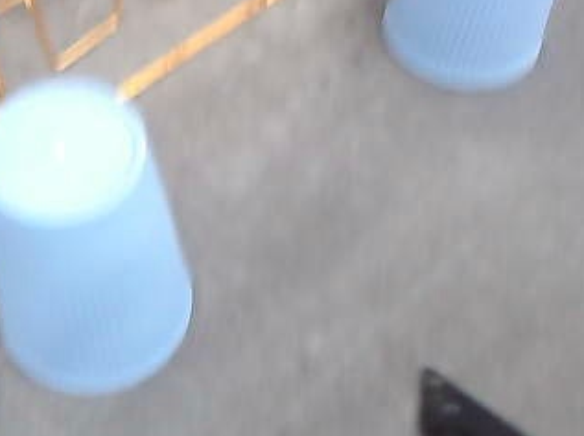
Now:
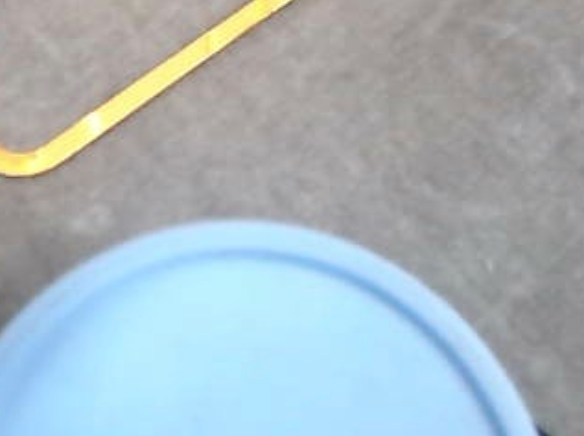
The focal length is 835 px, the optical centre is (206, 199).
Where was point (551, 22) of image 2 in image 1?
[291, 77]
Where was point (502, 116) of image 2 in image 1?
[263, 120]
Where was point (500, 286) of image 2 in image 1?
[258, 193]
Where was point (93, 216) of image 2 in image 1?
hidden
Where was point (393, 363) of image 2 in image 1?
[101, 113]
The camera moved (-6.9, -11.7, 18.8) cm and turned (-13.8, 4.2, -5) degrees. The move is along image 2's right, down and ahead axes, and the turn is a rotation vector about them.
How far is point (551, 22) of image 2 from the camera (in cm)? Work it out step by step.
In image 1: (291, 77)
Lens distortion: small
With the camera's turn undone = (291, 77) rotated by (13.8, -4.2, 5) degrees = (253, -133)
Disparity in x = 253 − 551 = -298 px
Pixels from centre = 253 − 206 = 47 px
Depth = (focal length × move right − pixels from centre × move ahead) ÷ disparity = (835 × (-6.9) − 47 × 18.8) ÷ (-298) = (-5761.5 − 883.6) ÷ (-298) = -6645.1 ÷ (-298) = 22.3 cm
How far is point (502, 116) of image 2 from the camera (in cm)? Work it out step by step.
In image 1: (263, 120)
Lens distortion: small
With the camera's turn undone = (263, 120) rotated by (13.8, -4.2, 5) degrees = (219, -88)
Disparity in x = 219 − 502 = -283 px
Pixels from centre = 219 − 206 = 13 px
Depth = (focal length × move right − pixels from centre × move ahead) ÷ disparity = (835 × (-6.9) − 13 × 18.8) ÷ (-283) = (-5761.5 − 244.4) ÷ (-283) = -6005.9 ÷ (-283) = 21.2 cm
